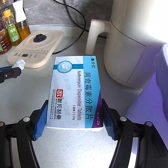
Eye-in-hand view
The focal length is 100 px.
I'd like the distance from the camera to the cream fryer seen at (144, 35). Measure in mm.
122
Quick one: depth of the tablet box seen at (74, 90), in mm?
114
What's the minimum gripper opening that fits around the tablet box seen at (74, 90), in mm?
62
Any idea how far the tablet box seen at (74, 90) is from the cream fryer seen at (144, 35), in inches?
5.9
